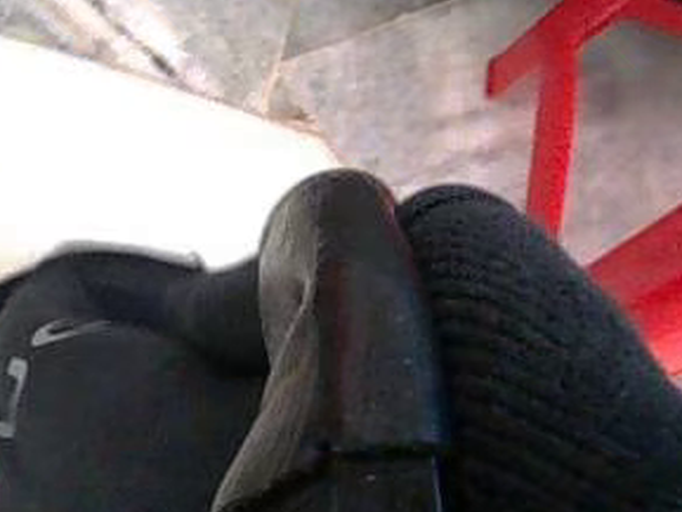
**Tell me the distance between the surface at (374, 468) and the surface at (296, 112).
(a) 15.7 cm
(b) 33.8 cm
(c) 7.3 cm
(d) 72.6 cm**
d

**which is nearer, the surface at (494, 385) or the surface at (442, 67)
(a) the surface at (494, 385)
(b) the surface at (442, 67)**
a

**how much farther is the surface at (484, 126) compared to the surface at (374, 468)
(a) 75.1 cm
(b) 143.6 cm
(c) 274.4 cm
(d) 39.3 cm**
a

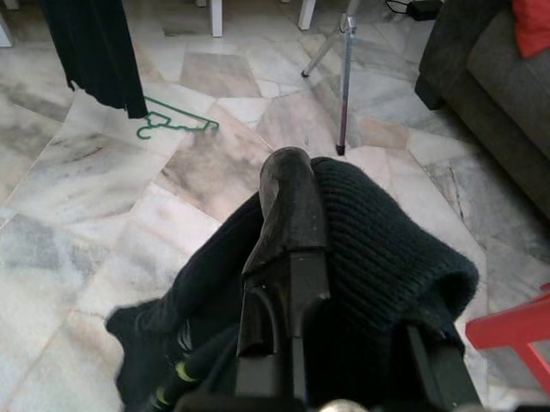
**Tell me the distance between the surface at (412, 193) and the black garment at (378, 249).
(a) 180.6 cm
(b) 301.1 cm
(c) 108.4 cm
(d) 65.0 cm**
c

**which is nearer, the surface at (209, 132) or the black garment at (378, 249)
(a) the black garment at (378, 249)
(b) the surface at (209, 132)**
a

**how much farther is the surface at (346, 25) compared to the surface at (55, 302)
(a) 20.4 cm
(b) 43.6 cm**
a

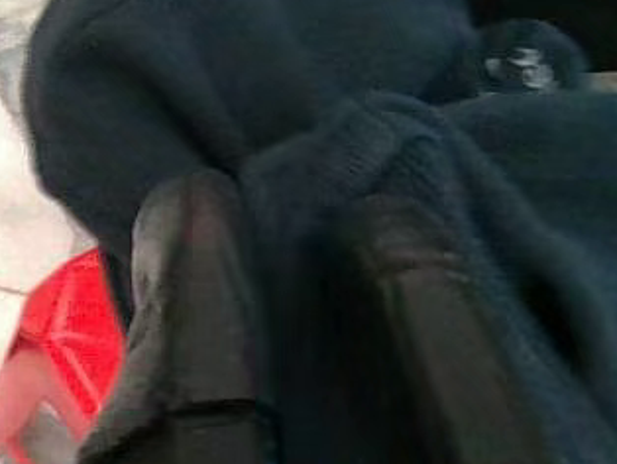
**Tell me the distance between the surface at (150, 120) and the surface at (221, 118).**
1.1 cm

**which is nearer, the surface at (221, 118) or the surface at (407, 152)
(a) the surface at (221, 118)
(b) the surface at (407, 152)**
b

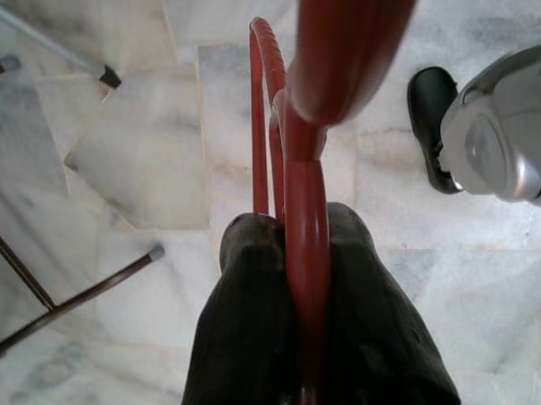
**Tell me the distance between the surface at (395, 95) and the surface at (28, 97).
(a) 124.4 cm
(b) 215.5 cm
(c) 71.8 cm
(d) 373.4 cm**
c

**which is nearer, the surface at (0, 250) or the surface at (395, 95)
(a) the surface at (0, 250)
(b) the surface at (395, 95)**
b

